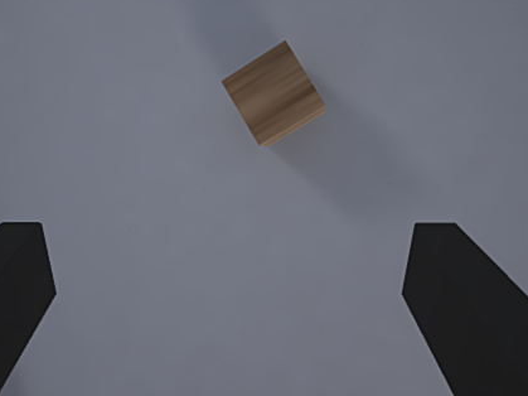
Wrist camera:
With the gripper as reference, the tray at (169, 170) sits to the left.
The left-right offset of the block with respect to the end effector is 0.5 in to the right.
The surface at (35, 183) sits 4.9 in from the gripper's fingertips.
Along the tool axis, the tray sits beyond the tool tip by 3.1 in.
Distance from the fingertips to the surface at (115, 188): 3.8 in.
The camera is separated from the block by 5.3 in.
